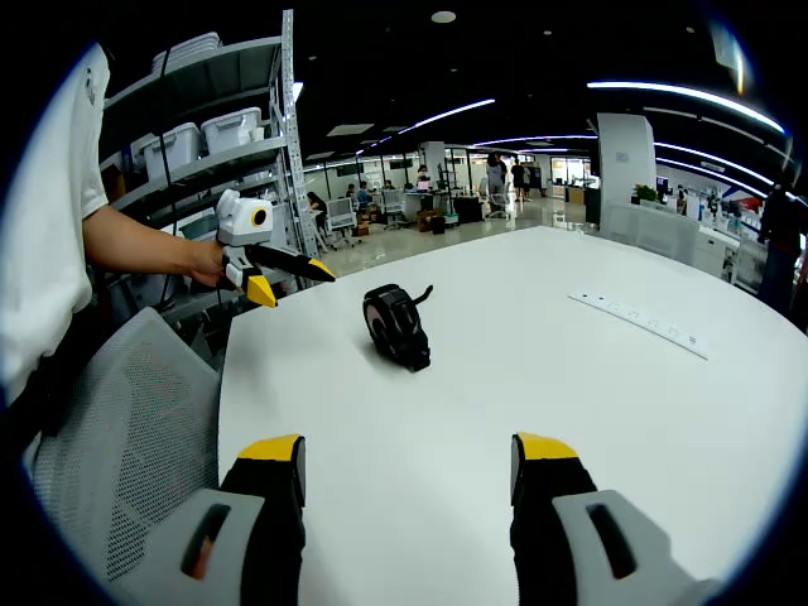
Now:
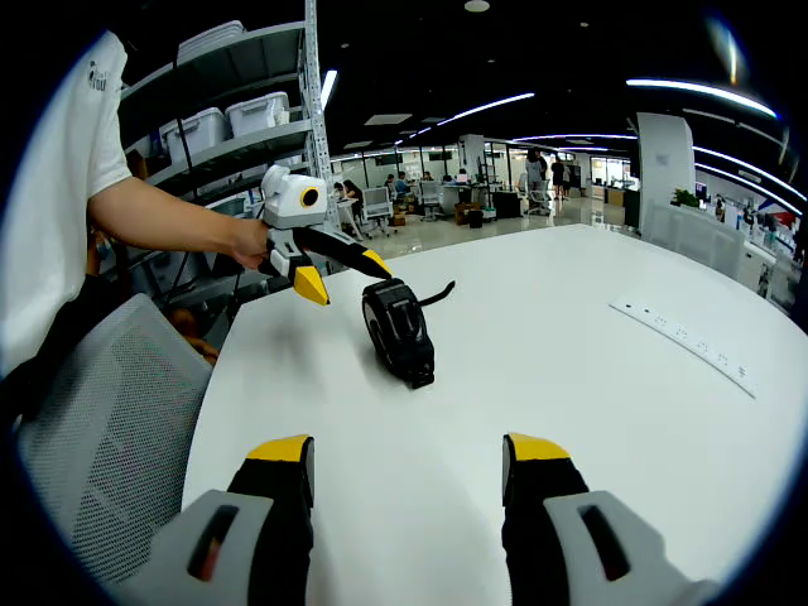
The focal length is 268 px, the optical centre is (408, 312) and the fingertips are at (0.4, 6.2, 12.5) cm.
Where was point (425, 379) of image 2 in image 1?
[423, 363]
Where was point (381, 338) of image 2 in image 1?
[385, 333]
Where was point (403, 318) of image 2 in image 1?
[403, 314]
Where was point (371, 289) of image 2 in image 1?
[374, 293]
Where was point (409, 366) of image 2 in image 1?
[409, 354]
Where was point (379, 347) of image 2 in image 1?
[381, 341]
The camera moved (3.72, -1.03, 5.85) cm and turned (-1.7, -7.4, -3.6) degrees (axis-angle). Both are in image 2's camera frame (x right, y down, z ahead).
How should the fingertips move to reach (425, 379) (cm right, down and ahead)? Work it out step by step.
In image 1: (423, 363)
Lens distortion: small
Without the rotation = (423, 363) rotated by (1.7, 7.4, 3.6) degrees = (455, 357)
Parallax in x = 455 - 425 = 30 px
Pixels from centre = 455 - 408 = 47 px
Depth = (focal length * move right - pixels from centre * move ahead) / parallax = (268 * 3.72 - 47 * 5.85) / 30 = (996.96 - 274.95) / 30 = 722.01 / 30 = 24.1 cm
Right of the camera ≈ 1.6 cm
Down from the camera ≈ 6.3 cm
Offset = (right, down, depth) - fingertips = (1.6, 6.3, 24.1) - (0.4, 6.2, 12.5) = (1.2, 0.1, 11.6) cm
Between the fingers? no
